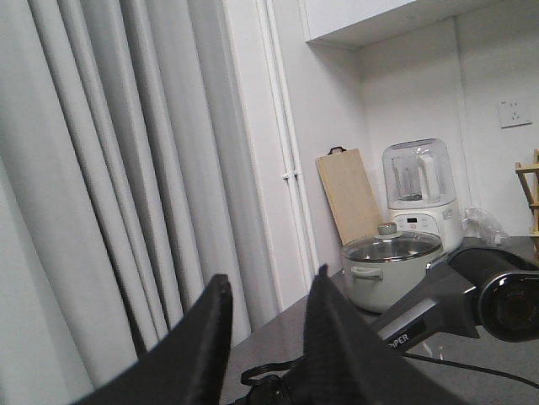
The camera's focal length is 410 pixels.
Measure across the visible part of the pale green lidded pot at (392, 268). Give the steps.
Actual size ≈ 24.9 cm
Opposite edges: (347, 293), (420, 232)
Size in the image = √((420 - 347)² + (293 - 232)²) = 95 px
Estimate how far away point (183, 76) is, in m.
0.957
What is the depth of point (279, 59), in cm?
120.6
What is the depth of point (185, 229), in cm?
89.6
